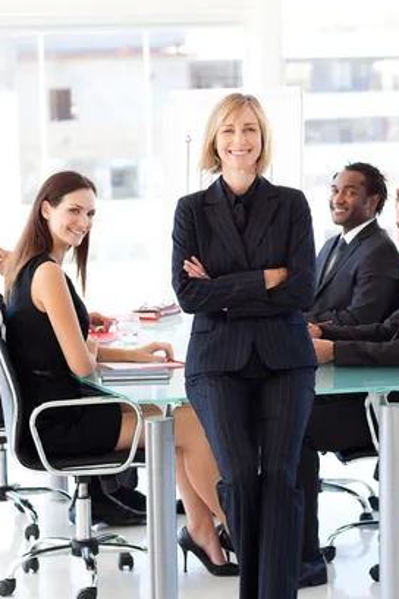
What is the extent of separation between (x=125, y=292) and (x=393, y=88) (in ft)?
8.32

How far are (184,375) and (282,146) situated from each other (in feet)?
15.2

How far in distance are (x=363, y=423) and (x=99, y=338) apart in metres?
1.32

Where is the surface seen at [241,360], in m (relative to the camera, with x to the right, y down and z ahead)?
(0.12, 0.17, 3.93)

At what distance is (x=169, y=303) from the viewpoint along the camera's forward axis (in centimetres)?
680

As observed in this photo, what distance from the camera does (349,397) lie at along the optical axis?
15.6 feet

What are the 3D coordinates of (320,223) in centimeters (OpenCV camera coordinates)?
(93, -58, 1048)

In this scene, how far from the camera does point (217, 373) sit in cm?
395

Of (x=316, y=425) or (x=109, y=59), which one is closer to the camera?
(x=316, y=425)

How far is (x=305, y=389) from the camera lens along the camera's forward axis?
3.96m

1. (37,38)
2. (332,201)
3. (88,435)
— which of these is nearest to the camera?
(88,435)

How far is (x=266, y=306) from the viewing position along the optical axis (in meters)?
3.97

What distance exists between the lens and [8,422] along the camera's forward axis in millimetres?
4554

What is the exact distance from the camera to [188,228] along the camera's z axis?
4101mm

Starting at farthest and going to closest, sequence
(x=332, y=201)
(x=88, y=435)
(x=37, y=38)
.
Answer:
(x=37, y=38)
(x=332, y=201)
(x=88, y=435)

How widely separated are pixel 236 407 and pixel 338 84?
22.2ft

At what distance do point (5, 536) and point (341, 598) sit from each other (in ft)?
5.27

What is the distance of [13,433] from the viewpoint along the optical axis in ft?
14.7

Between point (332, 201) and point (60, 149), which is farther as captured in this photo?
point (60, 149)

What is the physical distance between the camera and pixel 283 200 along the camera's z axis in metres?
4.10

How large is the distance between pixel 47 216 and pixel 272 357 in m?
1.18

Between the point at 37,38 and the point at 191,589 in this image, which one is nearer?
the point at 191,589

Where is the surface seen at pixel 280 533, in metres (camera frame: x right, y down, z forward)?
(0.23, 0.65, 3.81)
